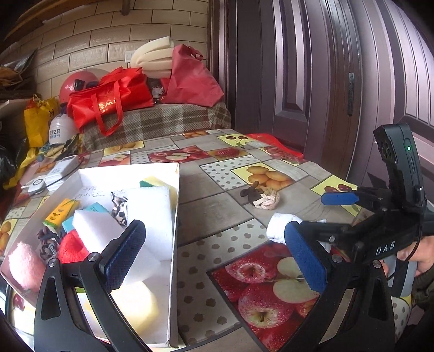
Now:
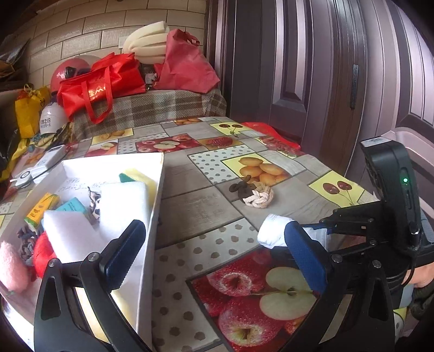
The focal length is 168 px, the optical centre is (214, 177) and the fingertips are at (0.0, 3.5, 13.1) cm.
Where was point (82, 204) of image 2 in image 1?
[104, 208]
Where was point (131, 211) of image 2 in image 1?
[156, 212]
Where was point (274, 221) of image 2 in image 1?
[280, 217]
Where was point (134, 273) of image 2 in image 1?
[162, 267]
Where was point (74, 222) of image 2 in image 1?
[107, 221]
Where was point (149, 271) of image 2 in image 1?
[174, 265]
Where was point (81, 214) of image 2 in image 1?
[109, 215]
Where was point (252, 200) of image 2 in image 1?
[261, 203]
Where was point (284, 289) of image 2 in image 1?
[294, 276]
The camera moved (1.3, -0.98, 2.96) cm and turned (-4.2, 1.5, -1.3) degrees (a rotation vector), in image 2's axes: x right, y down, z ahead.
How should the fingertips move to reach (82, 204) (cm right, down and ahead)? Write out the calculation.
Match in image 1: (104, 208)
Lens distortion: too large to triangulate
Depth by eye ≈ 16.8 cm
Right of the camera ≈ -17.6 cm
Down from the camera ≈ 3.7 cm
Offset = (right, down, depth) − fingertips = (-17.6, 3.7, 16.8) − (0.0, 3.5, 13.1) = (-17.6, 0.2, 3.7) cm
Between the fingers? no
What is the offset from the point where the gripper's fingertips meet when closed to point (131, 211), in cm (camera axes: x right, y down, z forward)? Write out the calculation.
Match in image 1: (156, 212)
Lens distortion: too large to triangulate
Depth by eye ≈ 14.9 cm
Right of the camera ≈ -8.3 cm
Down from the camera ≈ 3.5 cm
Offset = (right, down, depth) − fingertips = (-8.3, 3.5, 14.9) − (0.0, 3.5, 13.1) = (-8.3, 0.0, 1.8) cm
Between the fingers? no
